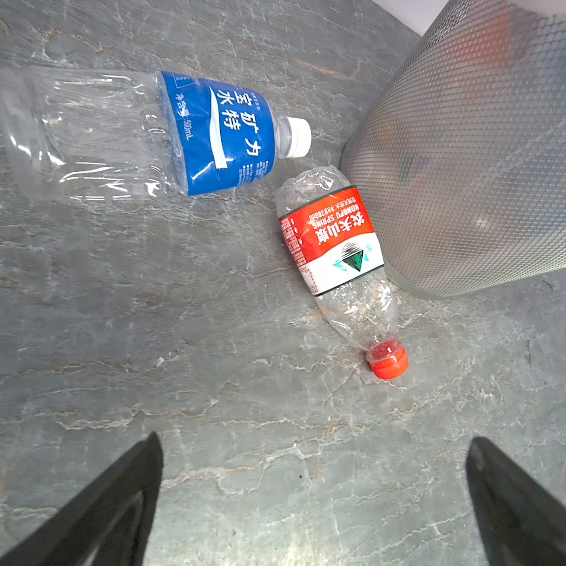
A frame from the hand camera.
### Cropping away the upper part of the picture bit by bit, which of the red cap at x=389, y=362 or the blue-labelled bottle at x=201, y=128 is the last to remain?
the red cap

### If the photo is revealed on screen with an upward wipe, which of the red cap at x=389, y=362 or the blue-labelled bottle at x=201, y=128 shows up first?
the red cap

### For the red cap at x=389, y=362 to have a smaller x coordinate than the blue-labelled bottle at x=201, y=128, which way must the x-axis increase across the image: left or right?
left

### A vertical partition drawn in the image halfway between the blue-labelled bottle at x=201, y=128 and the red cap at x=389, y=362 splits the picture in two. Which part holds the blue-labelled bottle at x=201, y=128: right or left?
left

